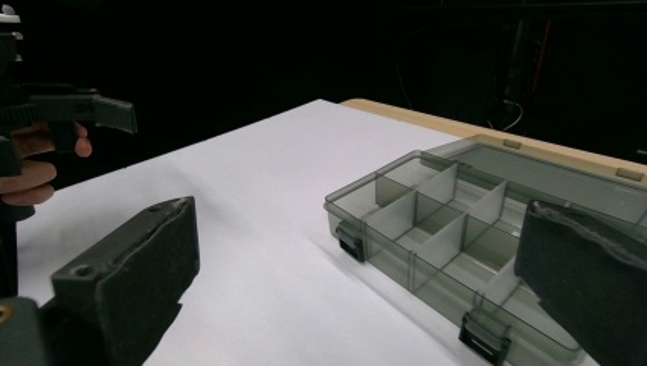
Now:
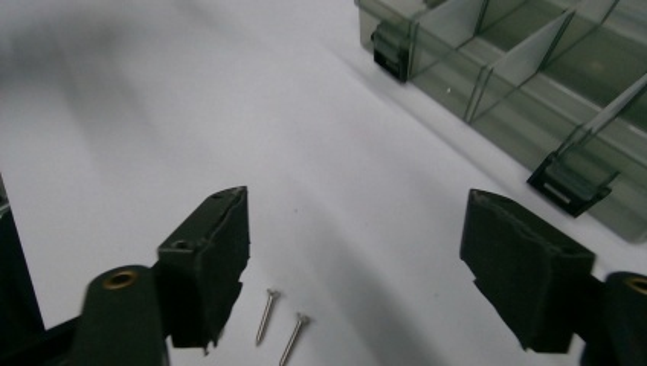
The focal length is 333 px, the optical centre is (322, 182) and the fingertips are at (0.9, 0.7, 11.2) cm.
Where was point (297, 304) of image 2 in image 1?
out of view
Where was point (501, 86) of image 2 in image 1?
[423, 264]
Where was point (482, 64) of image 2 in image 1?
[409, 250]
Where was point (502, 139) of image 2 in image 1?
[437, 304]
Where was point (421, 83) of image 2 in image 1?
[375, 262]
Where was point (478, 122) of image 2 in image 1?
[420, 291]
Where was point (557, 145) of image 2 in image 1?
[470, 307]
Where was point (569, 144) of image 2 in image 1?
[475, 305]
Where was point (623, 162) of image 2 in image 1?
[509, 318]
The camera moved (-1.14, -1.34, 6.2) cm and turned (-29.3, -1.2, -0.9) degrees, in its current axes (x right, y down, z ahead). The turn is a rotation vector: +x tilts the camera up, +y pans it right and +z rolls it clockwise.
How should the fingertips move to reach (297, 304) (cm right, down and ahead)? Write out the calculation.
Same point in image 1: out of view, so can't triangulate
Depth ≈ 15.2 cm
Right of the camera = (x - centre x) · depth / focal length = (297 - 322) · 15.2 / 333 = -1.1 cm
Down from the camera = (y - centre y) · depth / focal length = (304 - 182) · 15.2 / 333 = 5.6 cm
From the fingertips = (right, down, depth) - fingertips = (-1.1, 5.6, 15.2) - (0.9, 0.7, 11.2) = (-2.0, 4.9, 4.0) cm
Would closing now pinch that exact spot? no
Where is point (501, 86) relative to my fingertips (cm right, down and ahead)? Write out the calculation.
Same point in image 1: (423, 264)
Lens distortion: small
Without the rotation = (423, 264) rotated by (29.3, 1.2, 0.9) degrees = (432, 92)
Disparity in x = 432 - 501 = -69 px
Pixels from centre = 432 - 322 = 110 px
Depth = (focal length · move right - pixels from centre · move ahead) / disparity = (333 · (-1.14) - 110 · 6.2) / (-69) = (-379.62 - 682) / (-69) = -1061.62 / (-69) = 15.4 cm
Right of the camera = (x - centre x) · depth / focal length = (501 - 322) · 15.4 / 333 = 8.3 cm
Down from the camera = (y - centre y) · depth / focal length = (86 - 182) · 15.4 / 333 = -4.4 cm
From the fingertips = (right, down, depth) - fingertips = (8.3, -4.4, 15.4) - (0.9, 0.7, 11.2) = (7.4, -5.1, 4.2) cm
Would closing now pinch that exact spot? no
